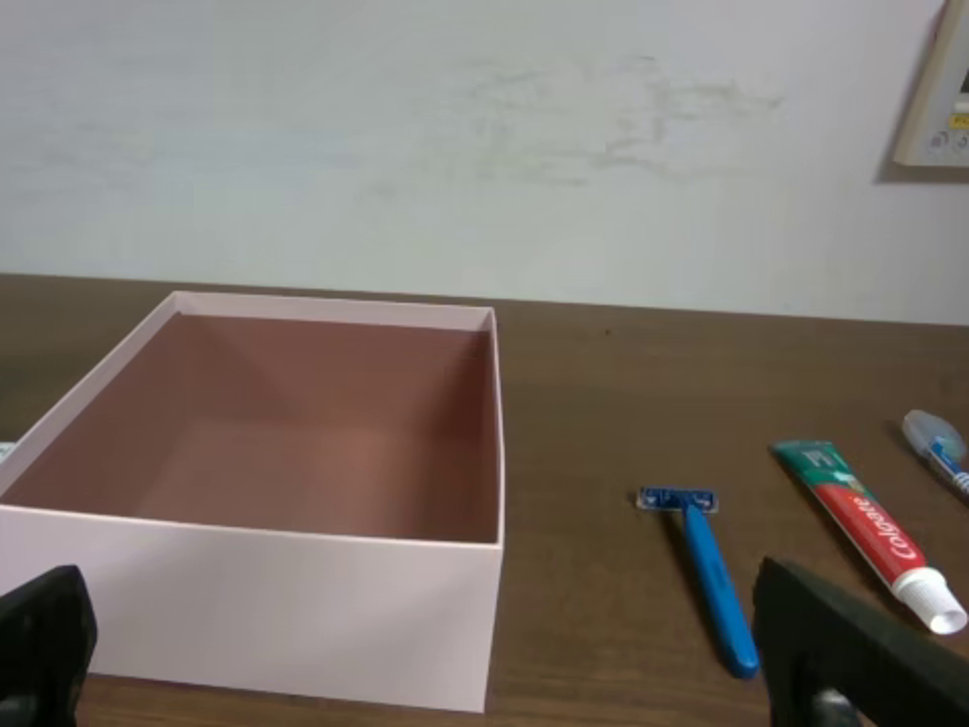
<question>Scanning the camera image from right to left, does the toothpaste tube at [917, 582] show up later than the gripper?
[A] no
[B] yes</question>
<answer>A</answer>
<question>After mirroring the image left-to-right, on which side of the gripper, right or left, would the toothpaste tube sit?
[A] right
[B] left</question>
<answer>B</answer>
